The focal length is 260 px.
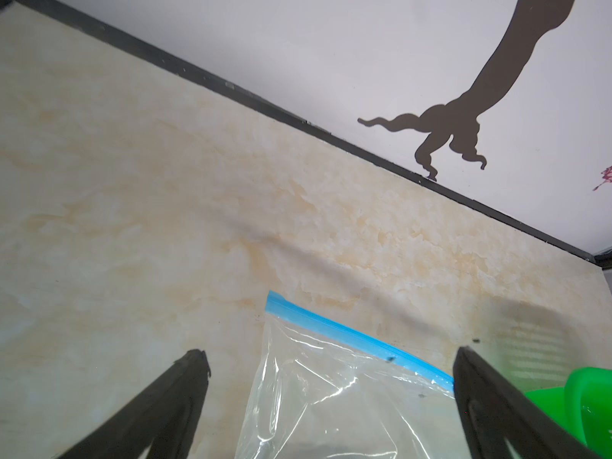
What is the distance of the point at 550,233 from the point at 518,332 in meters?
0.320

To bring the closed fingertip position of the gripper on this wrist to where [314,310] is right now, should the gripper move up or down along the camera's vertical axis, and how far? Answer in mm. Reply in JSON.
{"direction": "down", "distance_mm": 36}

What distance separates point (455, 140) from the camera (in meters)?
0.398

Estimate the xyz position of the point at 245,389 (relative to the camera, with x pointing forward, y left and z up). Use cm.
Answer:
(24.3, 5.3, -13.5)

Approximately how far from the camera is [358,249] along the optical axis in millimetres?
336

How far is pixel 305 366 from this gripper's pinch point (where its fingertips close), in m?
0.189

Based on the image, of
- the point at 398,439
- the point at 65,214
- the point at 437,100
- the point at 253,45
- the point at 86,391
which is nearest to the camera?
the point at 86,391

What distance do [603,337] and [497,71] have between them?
54.0cm

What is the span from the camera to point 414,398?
292 millimetres

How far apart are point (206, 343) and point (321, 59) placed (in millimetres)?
335

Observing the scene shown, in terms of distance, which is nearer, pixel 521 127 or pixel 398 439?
pixel 398 439

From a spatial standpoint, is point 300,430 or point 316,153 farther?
point 316,153

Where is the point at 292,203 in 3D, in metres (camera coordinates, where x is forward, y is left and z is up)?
(0.326, 0.015, 0.032)

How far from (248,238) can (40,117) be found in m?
0.220

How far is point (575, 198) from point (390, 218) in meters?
0.421

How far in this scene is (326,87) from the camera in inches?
14.08

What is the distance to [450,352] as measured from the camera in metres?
0.330

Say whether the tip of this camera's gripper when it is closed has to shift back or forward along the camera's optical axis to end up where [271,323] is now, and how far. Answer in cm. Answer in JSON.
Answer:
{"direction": "forward", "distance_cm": 17.3}

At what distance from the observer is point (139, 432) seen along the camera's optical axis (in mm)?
69

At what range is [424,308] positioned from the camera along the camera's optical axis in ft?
1.114

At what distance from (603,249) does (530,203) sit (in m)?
0.301

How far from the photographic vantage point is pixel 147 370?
22.6 centimetres

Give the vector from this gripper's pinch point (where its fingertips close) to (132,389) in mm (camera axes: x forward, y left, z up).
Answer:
(123, 142, -70)

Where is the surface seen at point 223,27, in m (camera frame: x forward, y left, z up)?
(0.316, 0.100, 0.233)

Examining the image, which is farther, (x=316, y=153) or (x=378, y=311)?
(x=316, y=153)

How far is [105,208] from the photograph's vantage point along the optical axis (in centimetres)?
25.5

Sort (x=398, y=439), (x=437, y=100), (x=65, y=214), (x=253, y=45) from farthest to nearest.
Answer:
(x=437, y=100) → (x=253, y=45) → (x=398, y=439) → (x=65, y=214)
